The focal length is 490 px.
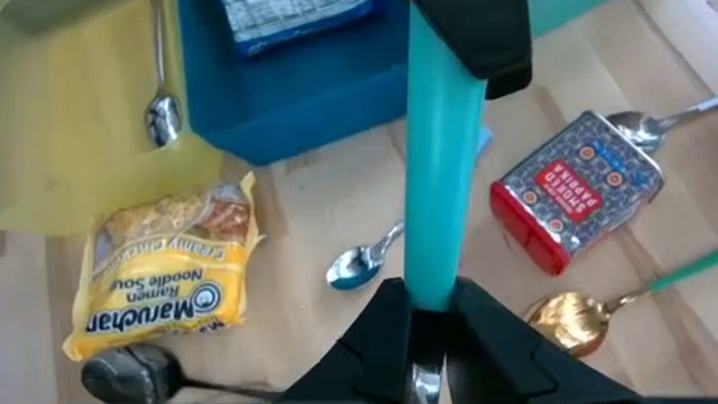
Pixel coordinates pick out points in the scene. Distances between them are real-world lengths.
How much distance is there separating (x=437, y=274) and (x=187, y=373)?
0.316 m

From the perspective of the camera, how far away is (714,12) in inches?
13.41

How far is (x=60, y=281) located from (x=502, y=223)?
0.359 metres

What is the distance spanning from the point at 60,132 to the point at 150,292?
0.771ft

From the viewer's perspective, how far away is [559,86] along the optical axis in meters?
0.354

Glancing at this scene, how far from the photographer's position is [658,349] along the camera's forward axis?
27.5 centimetres

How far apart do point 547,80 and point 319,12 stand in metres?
0.189

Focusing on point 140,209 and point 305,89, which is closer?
point 140,209

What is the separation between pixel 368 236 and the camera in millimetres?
354

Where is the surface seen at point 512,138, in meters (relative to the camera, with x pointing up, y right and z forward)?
(0.046, 0.112, 0.350)

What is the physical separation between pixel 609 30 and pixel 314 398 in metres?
0.389

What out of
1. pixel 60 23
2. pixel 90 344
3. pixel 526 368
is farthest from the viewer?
pixel 60 23

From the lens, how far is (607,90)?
34.3 cm

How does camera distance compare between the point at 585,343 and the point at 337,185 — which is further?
the point at 337,185

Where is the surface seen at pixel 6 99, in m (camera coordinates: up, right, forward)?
(0.090, -0.313, 0.457)

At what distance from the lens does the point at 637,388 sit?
27.1 cm

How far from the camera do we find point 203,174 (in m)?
0.374

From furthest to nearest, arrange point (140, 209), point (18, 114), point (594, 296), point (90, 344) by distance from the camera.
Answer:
point (18, 114) → point (140, 209) → point (90, 344) → point (594, 296)

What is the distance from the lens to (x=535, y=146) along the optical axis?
0.343 metres

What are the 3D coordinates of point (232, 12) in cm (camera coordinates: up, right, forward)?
(15.4, -10.3, 41.1)

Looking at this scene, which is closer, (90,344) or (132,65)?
(90,344)

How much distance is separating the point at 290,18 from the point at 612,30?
0.252 m

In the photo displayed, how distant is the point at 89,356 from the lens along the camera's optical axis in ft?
1.116
